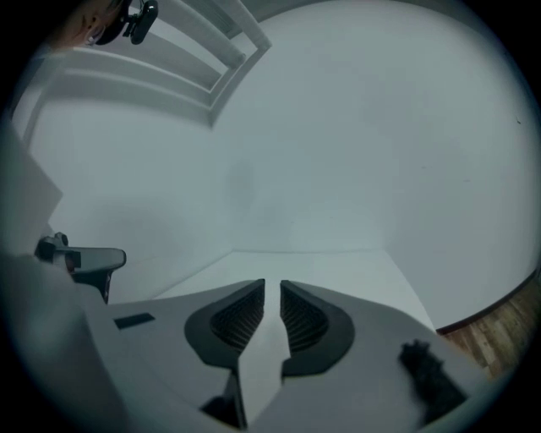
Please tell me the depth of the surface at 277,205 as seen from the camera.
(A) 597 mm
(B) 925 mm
(A)
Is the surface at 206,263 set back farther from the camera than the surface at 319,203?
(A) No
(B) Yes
(B)
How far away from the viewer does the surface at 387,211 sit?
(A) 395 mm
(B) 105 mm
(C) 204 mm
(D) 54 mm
(A)
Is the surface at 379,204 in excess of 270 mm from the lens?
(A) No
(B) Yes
(B)
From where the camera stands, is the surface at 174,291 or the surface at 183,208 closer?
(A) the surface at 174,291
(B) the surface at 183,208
(A)
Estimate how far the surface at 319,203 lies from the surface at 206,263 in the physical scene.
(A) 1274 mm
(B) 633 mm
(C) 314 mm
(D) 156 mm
(B)
